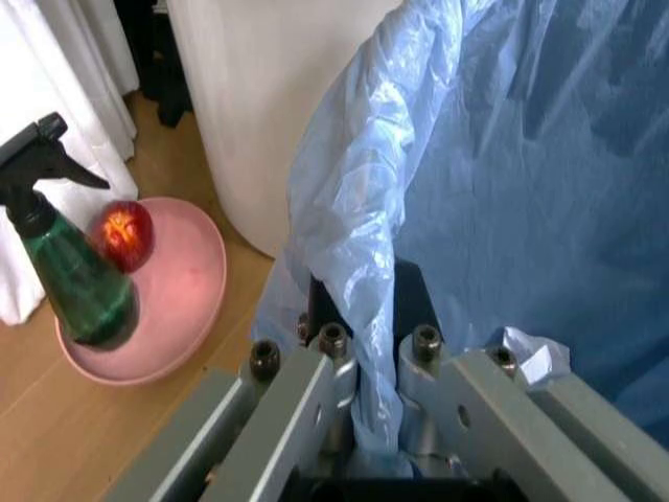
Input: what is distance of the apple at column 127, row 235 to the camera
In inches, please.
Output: 16.4
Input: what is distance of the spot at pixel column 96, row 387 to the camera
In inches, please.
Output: 16.1
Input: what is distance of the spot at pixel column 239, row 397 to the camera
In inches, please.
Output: 3.2
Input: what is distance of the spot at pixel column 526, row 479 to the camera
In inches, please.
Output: 2.4
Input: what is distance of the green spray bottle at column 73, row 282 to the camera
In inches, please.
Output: 13.8
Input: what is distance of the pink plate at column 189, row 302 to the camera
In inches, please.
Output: 17.7
